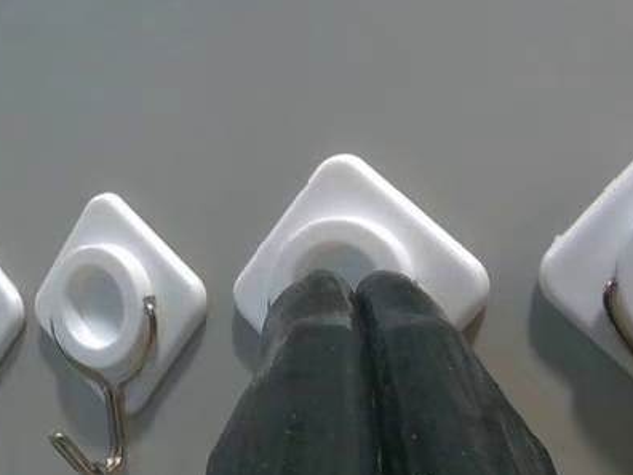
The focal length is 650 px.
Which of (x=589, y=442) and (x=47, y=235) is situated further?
(x=47, y=235)

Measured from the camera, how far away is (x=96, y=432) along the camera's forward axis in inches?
6.45

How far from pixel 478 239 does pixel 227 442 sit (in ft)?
0.223

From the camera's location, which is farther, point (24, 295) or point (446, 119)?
point (24, 295)

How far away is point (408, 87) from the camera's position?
4.96 inches

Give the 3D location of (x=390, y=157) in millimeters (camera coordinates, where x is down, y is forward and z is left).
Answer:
(-15, 127, -14)

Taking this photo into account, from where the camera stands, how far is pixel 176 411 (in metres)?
0.152

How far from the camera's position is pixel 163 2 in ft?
0.505

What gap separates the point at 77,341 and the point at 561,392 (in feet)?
0.354

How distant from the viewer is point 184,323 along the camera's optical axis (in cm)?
14.7

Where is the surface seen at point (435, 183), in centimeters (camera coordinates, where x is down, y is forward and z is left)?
(-1.0, 12.3, -2.2)

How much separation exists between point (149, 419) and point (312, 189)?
71 mm

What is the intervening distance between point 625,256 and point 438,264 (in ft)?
0.101

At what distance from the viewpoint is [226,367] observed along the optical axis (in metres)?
0.145

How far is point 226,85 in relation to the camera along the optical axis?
145 millimetres

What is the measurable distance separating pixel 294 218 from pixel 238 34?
0.145 feet

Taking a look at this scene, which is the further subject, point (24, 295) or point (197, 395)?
point (24, 295)

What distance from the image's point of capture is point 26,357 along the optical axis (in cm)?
17.7

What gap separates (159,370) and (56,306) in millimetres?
31

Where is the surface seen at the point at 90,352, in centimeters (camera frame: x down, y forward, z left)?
(2.7, 15.2, 5.4)

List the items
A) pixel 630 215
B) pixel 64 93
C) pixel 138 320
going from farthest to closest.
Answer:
pixel 64 93 → pixel 138 320 → pixel 630 215

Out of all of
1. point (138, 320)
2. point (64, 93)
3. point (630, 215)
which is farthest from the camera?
point (64, 93)

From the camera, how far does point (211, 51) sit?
14.7 centimetres
